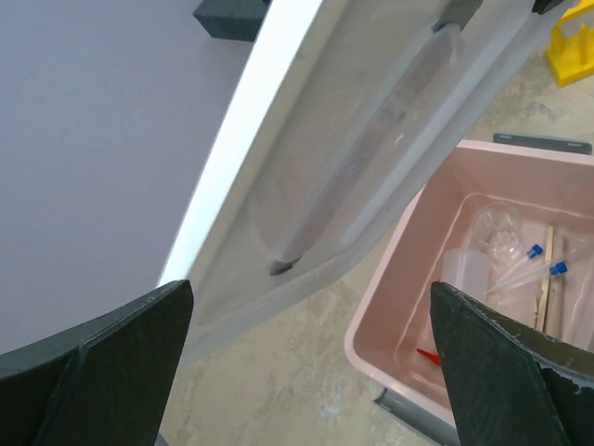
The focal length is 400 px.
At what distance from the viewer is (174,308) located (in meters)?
0.136

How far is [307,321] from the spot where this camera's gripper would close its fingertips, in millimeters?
525

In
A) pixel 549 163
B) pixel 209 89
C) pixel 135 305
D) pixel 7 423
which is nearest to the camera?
pixel 7 423

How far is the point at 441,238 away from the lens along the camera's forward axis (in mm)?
527

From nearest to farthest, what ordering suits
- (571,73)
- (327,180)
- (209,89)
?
(327,180) → (571,73) → (209,89)

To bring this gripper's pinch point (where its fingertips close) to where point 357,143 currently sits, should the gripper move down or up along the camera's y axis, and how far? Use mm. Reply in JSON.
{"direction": "up", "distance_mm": 60}

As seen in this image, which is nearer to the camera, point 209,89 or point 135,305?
point 135,305

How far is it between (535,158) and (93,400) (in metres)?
0.445

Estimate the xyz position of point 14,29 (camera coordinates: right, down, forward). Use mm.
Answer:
(-331, -227, 495)

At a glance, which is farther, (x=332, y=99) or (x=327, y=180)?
(x=327, y=180)

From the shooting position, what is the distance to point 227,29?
1.897ft

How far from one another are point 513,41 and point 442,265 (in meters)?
0.375

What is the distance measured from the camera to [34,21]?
1.656ft

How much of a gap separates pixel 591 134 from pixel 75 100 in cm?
70.1

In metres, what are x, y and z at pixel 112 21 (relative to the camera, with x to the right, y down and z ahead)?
(-0.247, -0.270, 0.557)

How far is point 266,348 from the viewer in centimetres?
67.9

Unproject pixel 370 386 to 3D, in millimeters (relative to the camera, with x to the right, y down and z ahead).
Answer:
(103, 227, 548)

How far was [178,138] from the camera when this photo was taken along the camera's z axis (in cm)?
66.8

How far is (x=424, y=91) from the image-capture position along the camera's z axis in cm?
19.0

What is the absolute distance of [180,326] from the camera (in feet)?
0.462

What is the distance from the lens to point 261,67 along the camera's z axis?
9.9 centimetres

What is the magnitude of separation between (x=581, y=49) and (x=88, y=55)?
26.65 inches

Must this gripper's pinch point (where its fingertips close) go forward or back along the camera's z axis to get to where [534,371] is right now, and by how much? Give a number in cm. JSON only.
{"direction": "back", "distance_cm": 7.6}

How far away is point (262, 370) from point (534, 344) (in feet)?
2.066

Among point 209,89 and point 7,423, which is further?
point 209,89

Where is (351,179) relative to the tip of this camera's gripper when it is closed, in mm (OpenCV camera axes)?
(23, -47, 51)

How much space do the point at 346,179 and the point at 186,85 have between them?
53.4 cm
